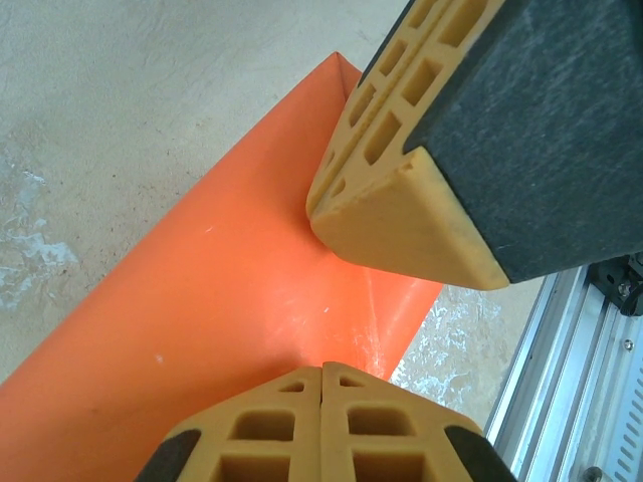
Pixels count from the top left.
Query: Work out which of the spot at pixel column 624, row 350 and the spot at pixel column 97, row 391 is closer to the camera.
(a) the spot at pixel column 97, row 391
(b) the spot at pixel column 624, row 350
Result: a
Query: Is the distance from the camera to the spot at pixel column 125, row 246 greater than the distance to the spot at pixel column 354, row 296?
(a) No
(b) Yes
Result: b
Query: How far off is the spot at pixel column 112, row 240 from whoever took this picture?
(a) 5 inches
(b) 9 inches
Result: b
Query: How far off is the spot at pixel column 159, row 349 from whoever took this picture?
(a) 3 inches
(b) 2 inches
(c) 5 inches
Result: a
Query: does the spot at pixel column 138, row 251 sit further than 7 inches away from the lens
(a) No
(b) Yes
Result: a
